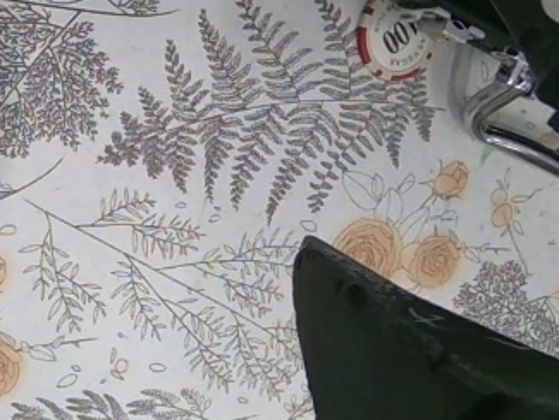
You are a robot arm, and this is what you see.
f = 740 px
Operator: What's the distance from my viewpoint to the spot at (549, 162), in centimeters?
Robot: Roughly 38.9 cm
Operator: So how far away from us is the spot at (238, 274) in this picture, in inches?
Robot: Roughly 12.8 in
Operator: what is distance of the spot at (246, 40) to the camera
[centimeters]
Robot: Roughly 29.8 cm
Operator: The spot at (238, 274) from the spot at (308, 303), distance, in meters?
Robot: Roughly 0.187 m
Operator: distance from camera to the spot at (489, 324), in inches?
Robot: Roughly 16.2 in
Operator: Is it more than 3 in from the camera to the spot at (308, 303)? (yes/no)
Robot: Yes
